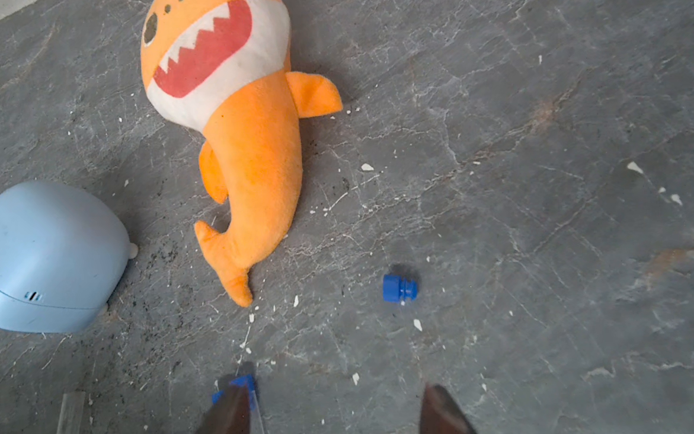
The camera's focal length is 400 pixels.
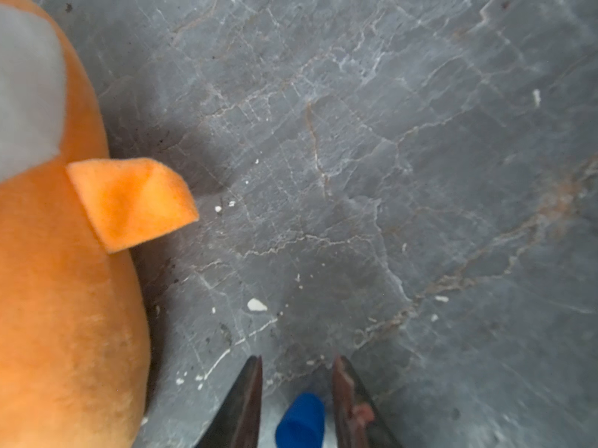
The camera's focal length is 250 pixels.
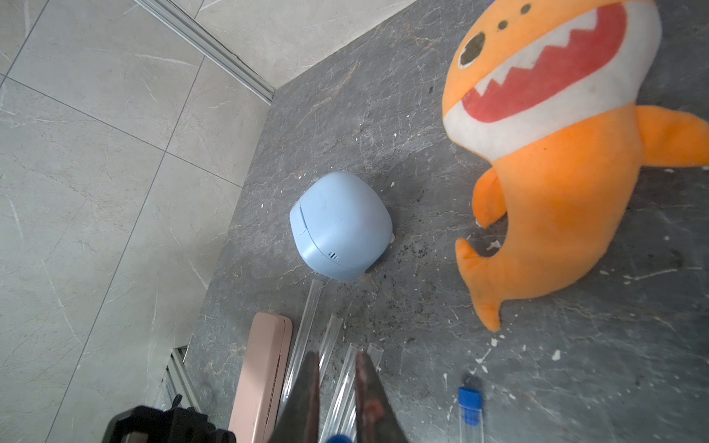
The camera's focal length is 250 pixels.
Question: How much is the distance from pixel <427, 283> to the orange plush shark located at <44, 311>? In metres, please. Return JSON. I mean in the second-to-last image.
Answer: {"answer_m": 0.128}

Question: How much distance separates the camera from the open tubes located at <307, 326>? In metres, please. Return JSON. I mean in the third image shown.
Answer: {"answer_m": 0.338}

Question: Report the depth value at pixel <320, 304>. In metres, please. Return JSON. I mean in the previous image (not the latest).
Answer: {"answer_m": 0.105}

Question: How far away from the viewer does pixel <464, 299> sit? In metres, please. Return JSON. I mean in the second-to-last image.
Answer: {"answer_m": 0.093}

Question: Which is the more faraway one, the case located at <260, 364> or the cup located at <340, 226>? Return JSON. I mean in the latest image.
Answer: {"answer": "case"}

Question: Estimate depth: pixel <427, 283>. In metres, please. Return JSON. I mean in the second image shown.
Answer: {"answer_m": 0.096}

